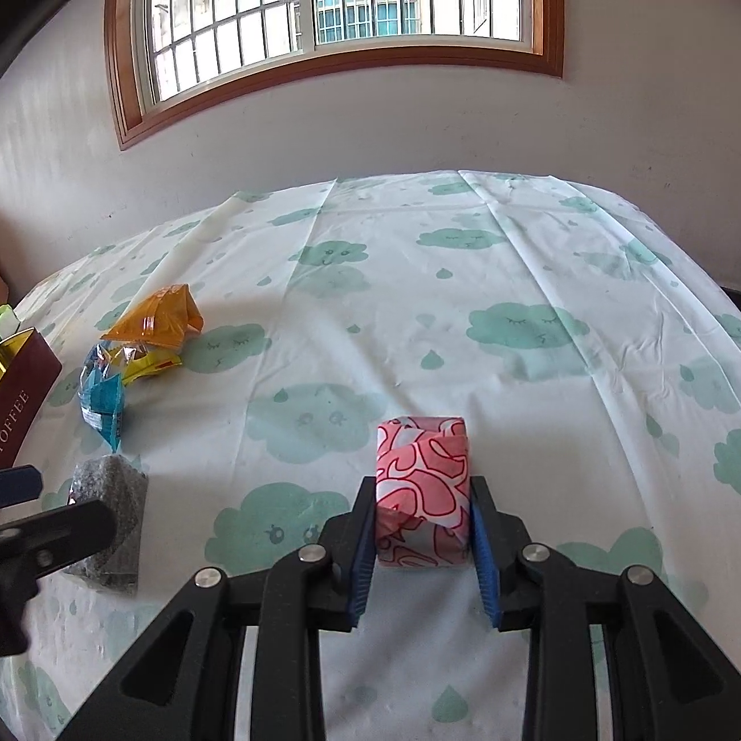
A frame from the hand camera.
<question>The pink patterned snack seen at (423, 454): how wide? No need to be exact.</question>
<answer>approximately 3 centimeters</answer>
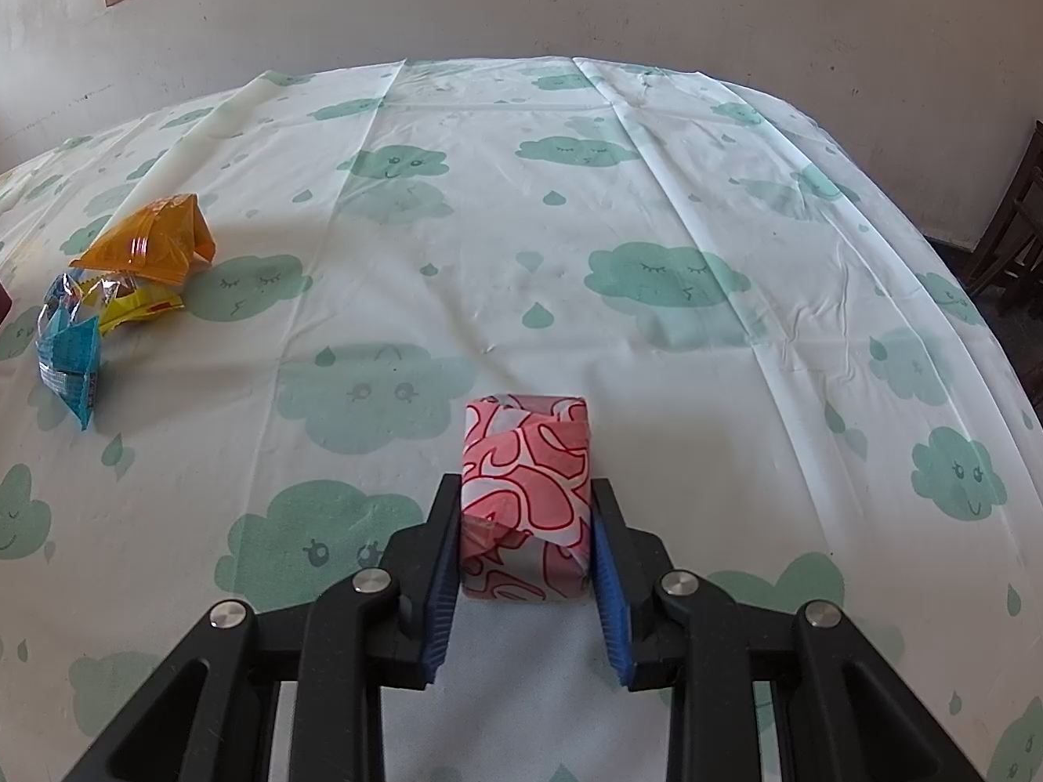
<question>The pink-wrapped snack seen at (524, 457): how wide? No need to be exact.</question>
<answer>approximately 3 centimeters</answer>
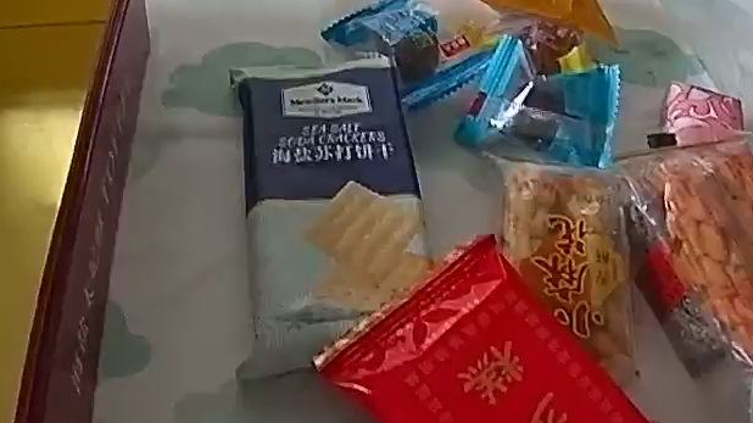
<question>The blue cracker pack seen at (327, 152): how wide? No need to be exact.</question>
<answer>approximately 5 centimeters</answer>
